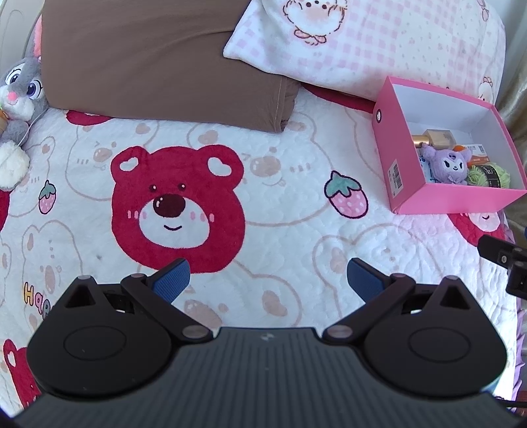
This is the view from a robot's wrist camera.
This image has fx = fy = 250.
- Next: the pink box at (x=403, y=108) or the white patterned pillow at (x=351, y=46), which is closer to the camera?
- the white patterned pillow
